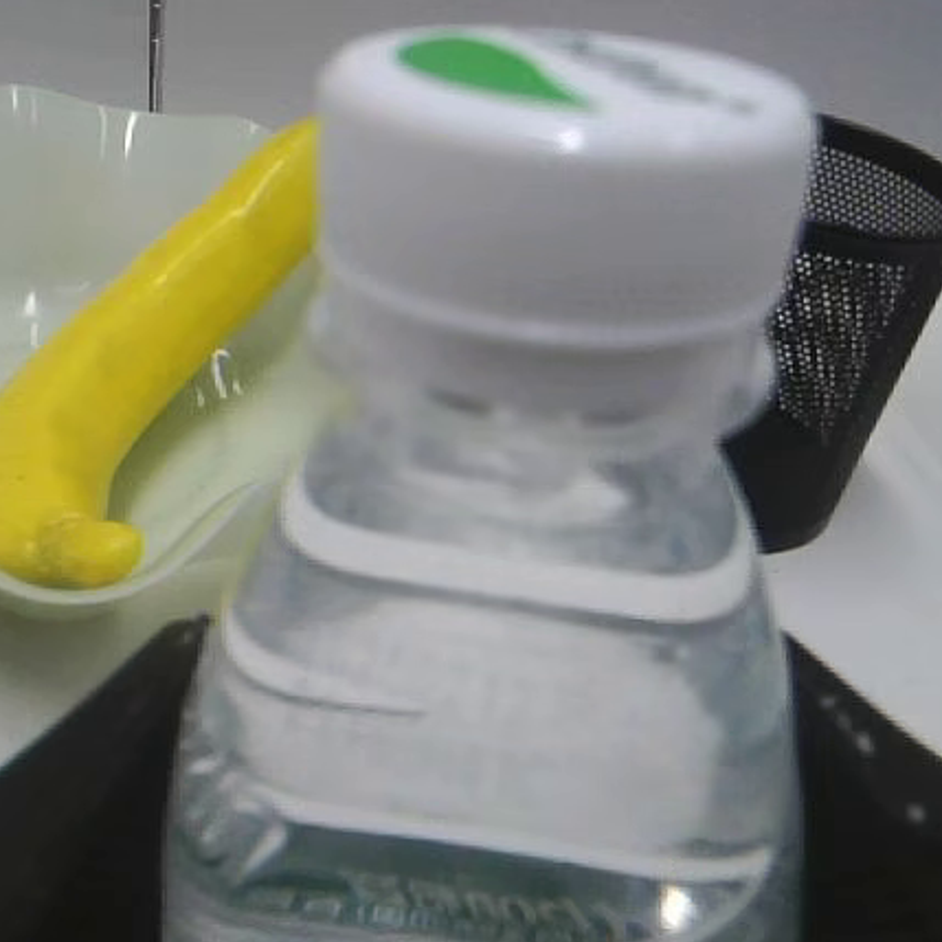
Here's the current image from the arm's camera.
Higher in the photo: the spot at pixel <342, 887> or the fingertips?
the fingertips
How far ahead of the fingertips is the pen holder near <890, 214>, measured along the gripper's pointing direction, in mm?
197 mm
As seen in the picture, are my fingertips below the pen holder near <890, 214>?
yes
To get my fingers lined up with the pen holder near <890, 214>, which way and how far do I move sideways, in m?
right: 0.117 m
